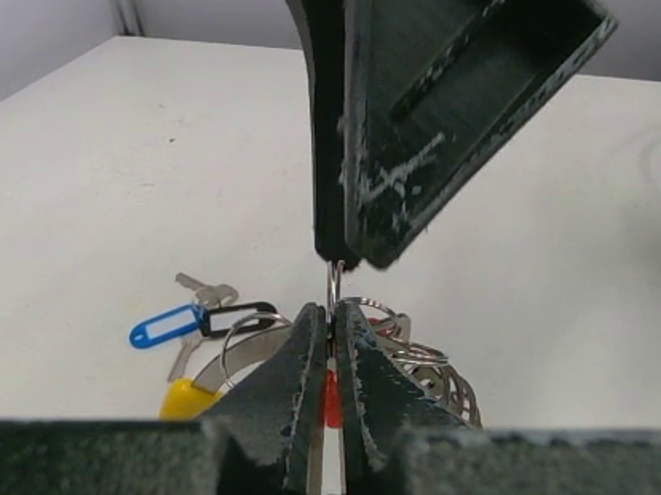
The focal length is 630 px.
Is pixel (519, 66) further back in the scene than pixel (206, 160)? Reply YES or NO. NO.
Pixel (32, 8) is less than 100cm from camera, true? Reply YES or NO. YES.
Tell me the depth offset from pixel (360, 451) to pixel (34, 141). The gap is 55.0cm.
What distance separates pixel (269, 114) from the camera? 60.9cm or so.
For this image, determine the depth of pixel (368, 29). It's roughly 14.5cm from the lens.
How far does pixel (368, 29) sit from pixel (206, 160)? I'd say 42.4cm.
